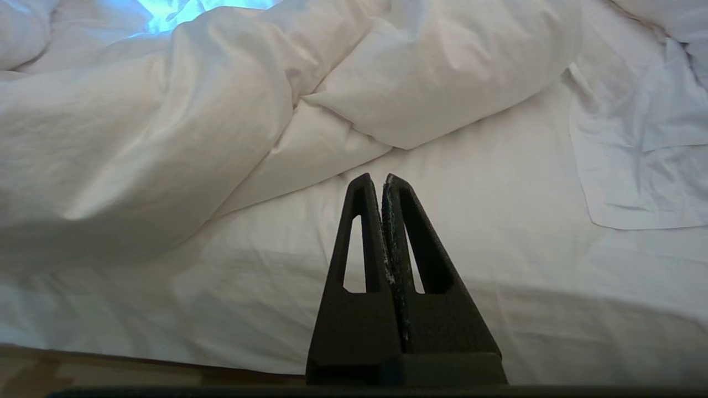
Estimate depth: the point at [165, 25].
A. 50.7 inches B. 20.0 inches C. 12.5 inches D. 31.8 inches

D

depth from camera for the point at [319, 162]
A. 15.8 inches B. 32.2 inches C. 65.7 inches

A

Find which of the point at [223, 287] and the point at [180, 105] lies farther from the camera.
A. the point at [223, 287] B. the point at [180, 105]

A

